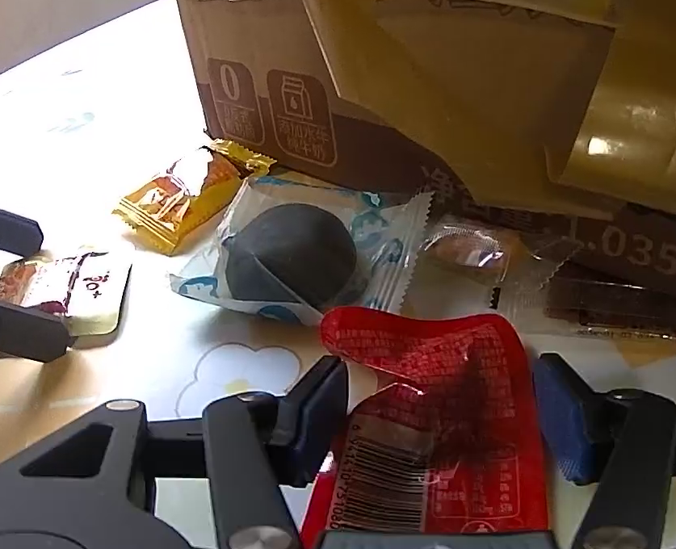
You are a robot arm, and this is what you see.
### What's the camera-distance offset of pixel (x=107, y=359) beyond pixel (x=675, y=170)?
4 in

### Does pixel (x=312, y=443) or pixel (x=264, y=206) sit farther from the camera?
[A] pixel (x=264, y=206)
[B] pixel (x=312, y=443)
[A] pixel (x=264, y=206)

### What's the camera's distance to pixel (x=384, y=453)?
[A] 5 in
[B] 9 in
[A] 5 in

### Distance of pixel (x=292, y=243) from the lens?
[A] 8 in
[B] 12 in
[A] 8 in

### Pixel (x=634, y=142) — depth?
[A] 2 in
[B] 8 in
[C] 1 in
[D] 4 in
[D] 4 in

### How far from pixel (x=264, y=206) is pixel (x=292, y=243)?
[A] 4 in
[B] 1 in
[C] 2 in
[B] 1 in

